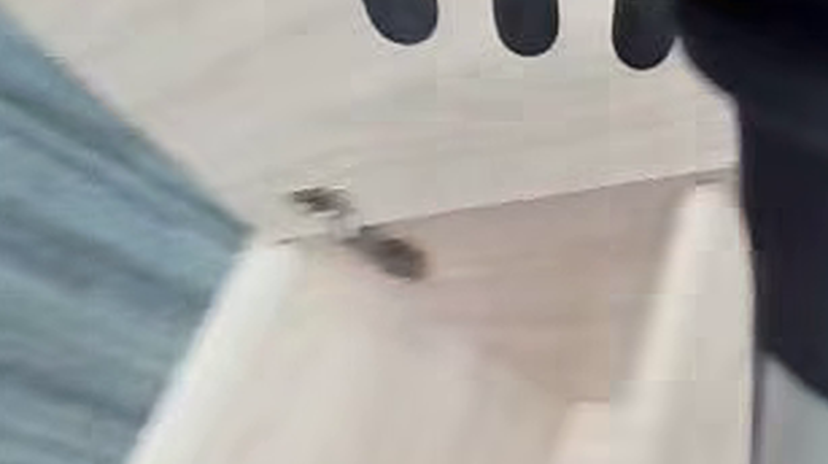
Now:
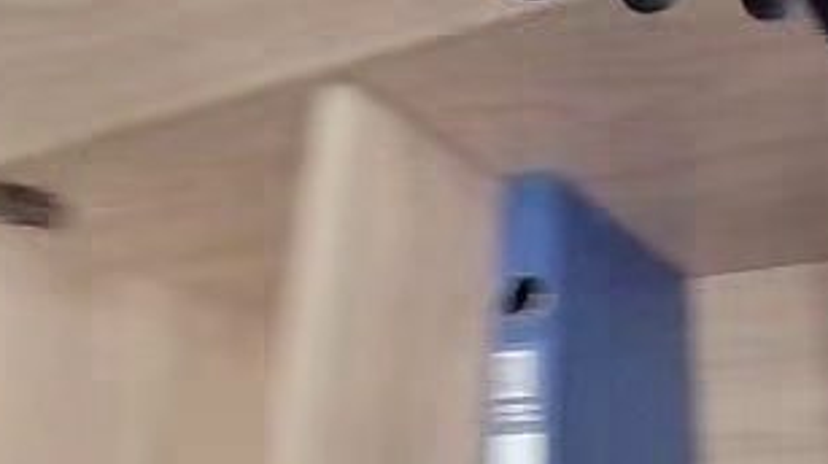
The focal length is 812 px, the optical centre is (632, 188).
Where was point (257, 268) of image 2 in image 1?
[573, 344]
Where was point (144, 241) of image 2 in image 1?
[484, 304]
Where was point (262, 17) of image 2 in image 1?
[656, 126]
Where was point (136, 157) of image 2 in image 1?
[504, 233]
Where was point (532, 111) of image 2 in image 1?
out of view
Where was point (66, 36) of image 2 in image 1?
[481, 126]
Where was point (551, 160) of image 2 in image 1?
out of view
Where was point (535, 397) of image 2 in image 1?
out of view
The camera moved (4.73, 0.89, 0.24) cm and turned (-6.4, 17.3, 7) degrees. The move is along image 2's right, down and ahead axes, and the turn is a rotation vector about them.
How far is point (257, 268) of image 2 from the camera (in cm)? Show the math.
Match in image 1: (573, 344)
Lens distortion: small
Without the rotation = (573, 344) rotated by (6.4, -17.3, -7) degrees = (332, 280)
Shift in x = 332 - 257 = 75 px
Pixels from centre = 332 - 632 = -300 px
Depth = (focal length * move right - pixels from centre * move ahead) / shift = (812 * 4.73 - (-300) * 0.24) / 75 = (3840.76 - (-72)) / 75 = 3912.76 / 75 = 52.2 cm
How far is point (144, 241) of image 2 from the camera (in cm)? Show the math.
Match in image 1: (484, 304)
Lens distortion: small
Without the rotation = (484, 304) rotated by (6.4, -17.3, -7) degrees = (223, 254)
Shift in x = 223 - 144 = 79 px
Pixels from centre = 223 - 632 = -409 px
Depth = (focal length * move right - pixels from centre * move ahead) / shift = (812 * 4.73 - (-409) * 0.24) / 79 = (3840.76 - (-98.16)) / 79 = 3938.92 / 79 = 49.9 cm
